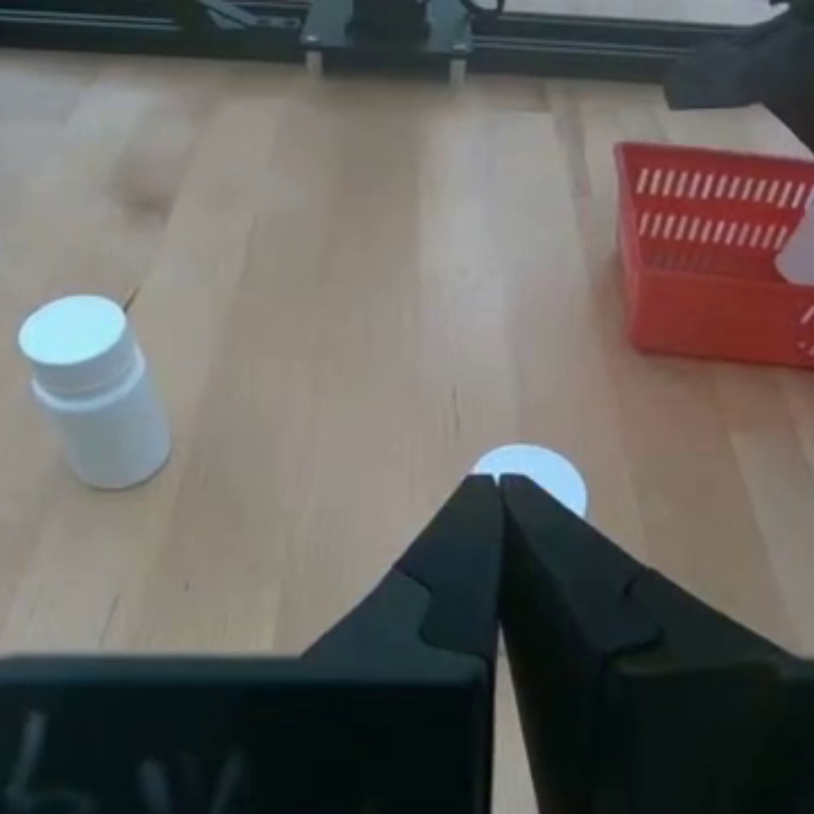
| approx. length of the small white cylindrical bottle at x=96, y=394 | 0.08 meters |
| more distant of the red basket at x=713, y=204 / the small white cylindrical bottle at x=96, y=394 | The red basket |
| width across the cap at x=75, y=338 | 0.03 meters |
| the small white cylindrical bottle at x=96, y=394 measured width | 0.04 meters |
